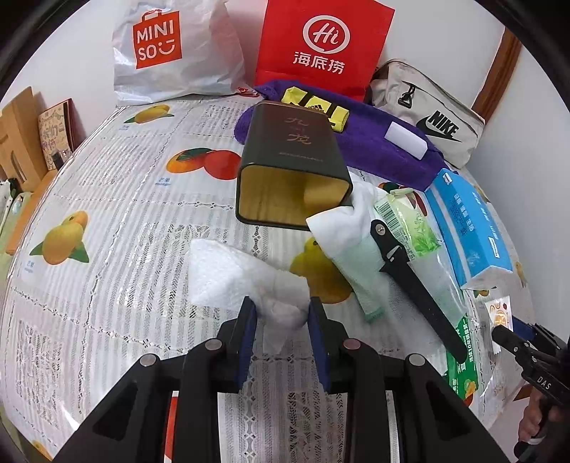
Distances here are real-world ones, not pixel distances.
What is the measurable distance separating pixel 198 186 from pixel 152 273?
94mm

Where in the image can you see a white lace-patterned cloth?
[125, 221]

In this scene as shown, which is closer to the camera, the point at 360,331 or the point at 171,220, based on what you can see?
the point at 360,331

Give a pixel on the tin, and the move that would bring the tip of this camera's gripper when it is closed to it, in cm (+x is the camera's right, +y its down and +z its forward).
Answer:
(292, 160), offset (0.8, -9.2, 0.6)

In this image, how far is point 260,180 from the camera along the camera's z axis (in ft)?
0.462

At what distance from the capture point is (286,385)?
0.386ft

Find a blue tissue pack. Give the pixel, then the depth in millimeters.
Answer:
[466,228], 186 millimeters

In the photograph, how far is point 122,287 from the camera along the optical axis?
0.416ft

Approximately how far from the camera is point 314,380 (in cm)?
12.2

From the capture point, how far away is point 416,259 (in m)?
0.168

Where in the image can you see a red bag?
(320, 46)

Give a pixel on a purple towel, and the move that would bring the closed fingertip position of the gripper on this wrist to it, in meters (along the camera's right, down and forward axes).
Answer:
(377, 149), offset (0.120, -0.156, 0.102)

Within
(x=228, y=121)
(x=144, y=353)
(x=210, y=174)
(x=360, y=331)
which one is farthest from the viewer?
(x=228, y=121)

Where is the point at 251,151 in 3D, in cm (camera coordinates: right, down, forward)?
(-2.0, -6.4, 13.7)

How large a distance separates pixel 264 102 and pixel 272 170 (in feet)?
0.368

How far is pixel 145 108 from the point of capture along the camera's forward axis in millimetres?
265

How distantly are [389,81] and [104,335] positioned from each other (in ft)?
1.991

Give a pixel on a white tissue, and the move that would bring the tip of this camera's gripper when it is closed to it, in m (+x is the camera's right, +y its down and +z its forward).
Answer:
[246, 277], offset (-0.018, -0.019, -0.017)

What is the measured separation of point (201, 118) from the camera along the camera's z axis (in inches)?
10.36

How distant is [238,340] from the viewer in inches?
3.23

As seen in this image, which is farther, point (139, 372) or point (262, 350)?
point (262, 350)

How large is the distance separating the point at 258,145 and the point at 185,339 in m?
0.138

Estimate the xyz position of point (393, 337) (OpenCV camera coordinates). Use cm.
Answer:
(8.9, 7.1, 14.6)
